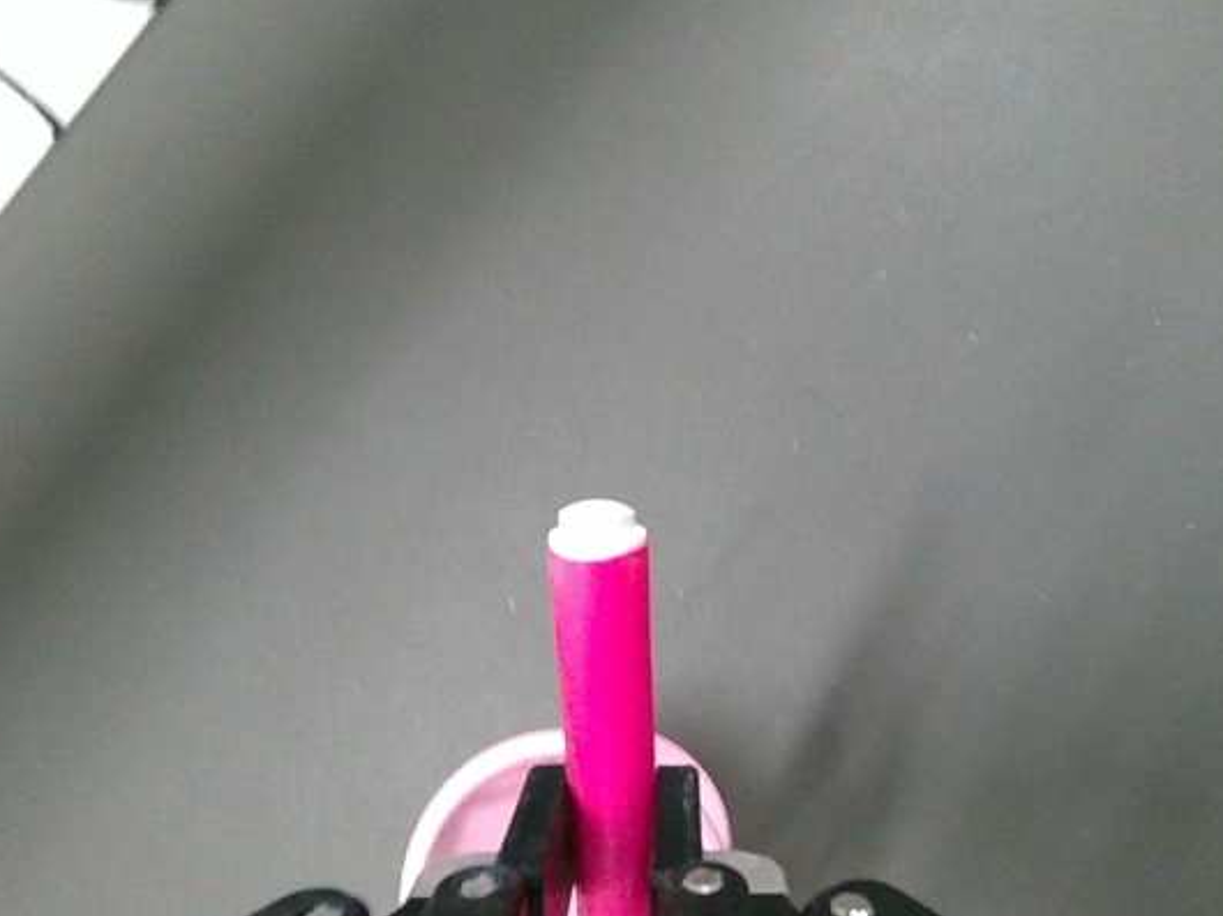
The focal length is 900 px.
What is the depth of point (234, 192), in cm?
39.8
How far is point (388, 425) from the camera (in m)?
0.367
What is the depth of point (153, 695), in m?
0.354
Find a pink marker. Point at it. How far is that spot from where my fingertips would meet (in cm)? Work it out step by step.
Where the fingertips would meet: pixel (615, 857), depth ≈ 16.4 cm
Pink marker: pixel (601, 545), depth ≈ 12.2 cm
Ahead = object depth − fingertip depth = 12.2 − 16.4 = -4.2 cm
Right of the fingertips ≈ 0.1 cm
Down from the fingertips ≈ -5.9 cm
Straight-line distance = √(ahead² + right² + down²) = √((-4.2)² + 0.1² + (-5.9)²) = 7.2 cm
